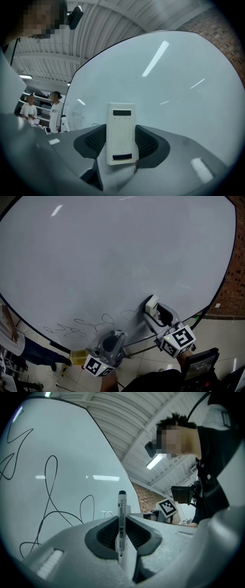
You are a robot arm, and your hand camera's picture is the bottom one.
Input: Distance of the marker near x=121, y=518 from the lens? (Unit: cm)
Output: roughly 9.6 centimetres
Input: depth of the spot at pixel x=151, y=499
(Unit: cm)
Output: roughly 210.9 centimetres
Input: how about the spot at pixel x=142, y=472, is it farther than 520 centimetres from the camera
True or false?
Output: false
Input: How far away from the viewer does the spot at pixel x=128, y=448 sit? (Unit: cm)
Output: roughly 140.1 centimetres
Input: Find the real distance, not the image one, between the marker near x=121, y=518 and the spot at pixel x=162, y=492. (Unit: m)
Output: roughly 4.298 metres
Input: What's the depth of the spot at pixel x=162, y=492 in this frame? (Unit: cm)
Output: roughly 345.1 centimetres
